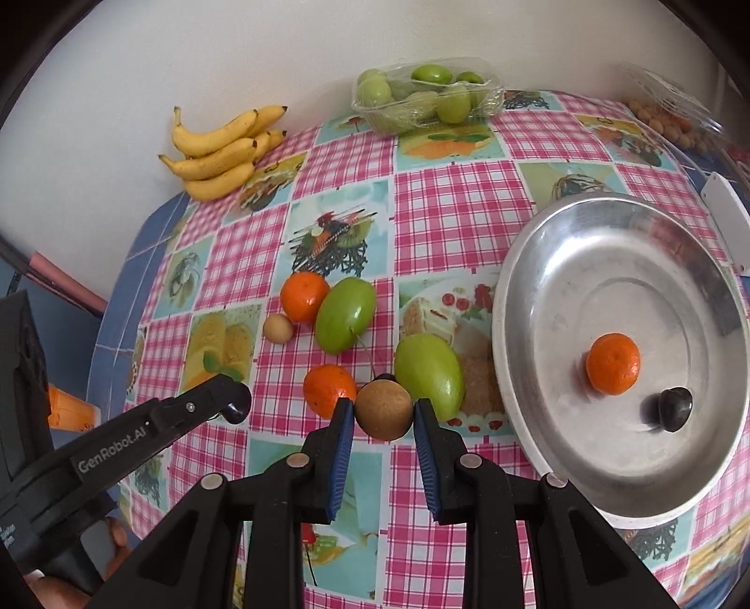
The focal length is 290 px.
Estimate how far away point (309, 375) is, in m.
0.181
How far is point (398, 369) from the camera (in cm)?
16.5
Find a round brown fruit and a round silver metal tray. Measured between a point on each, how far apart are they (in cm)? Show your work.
Round brown fruit: pixel (384, 409), depth ~ 11.4 cm
Round silver metal tray: pixel (597, 265), depth ~ 16.9 cm
Gap in the image plane ~ 18.3 cm
Depth gap = 16.9 - 11.4 = 5.5 cm
Straight-line distance = sqrt(gap in the image plane**2 + depth gap**2) = sqrt(18.3**2 + 5.5**2) = 19.1 cm
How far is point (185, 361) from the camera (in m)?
0.270
